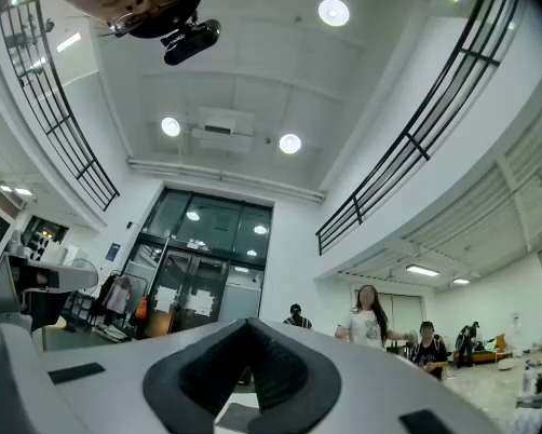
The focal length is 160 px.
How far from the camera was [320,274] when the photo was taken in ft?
11.919

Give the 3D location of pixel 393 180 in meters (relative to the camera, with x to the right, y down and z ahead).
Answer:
(1.989, -0.623, 2.388)

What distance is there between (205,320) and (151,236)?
2.646m

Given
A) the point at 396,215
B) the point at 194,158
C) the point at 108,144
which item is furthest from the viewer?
the point at 194,158

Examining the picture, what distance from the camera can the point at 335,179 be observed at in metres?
4.610

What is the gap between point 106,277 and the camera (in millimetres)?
2564

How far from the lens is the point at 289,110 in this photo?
13.805ft

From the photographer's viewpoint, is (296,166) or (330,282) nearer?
(330,282)

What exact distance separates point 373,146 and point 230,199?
158.36 inches

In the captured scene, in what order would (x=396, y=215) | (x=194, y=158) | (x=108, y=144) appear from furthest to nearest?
(x=194, y=158), (x=108, y=144), (x=396, y=215)

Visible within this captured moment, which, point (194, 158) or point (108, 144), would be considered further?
point (194, 158)

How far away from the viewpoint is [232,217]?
186.35 inches

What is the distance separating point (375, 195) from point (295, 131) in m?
3.015

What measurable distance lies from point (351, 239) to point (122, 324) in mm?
5417

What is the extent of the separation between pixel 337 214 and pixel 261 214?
7.232ft

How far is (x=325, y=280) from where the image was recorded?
155.33 inches

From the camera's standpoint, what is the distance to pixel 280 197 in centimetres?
513.6

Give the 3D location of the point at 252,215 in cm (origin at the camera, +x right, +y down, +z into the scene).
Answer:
(-56.6, -5.4, 491.6)

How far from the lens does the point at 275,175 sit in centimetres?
555.6

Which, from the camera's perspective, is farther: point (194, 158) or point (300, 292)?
point (194, 158)

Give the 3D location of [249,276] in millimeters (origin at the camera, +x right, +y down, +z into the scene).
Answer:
(-507, 1489, 3847)

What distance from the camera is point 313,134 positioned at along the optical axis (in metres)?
4.642

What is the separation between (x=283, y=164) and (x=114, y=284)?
5.878 m
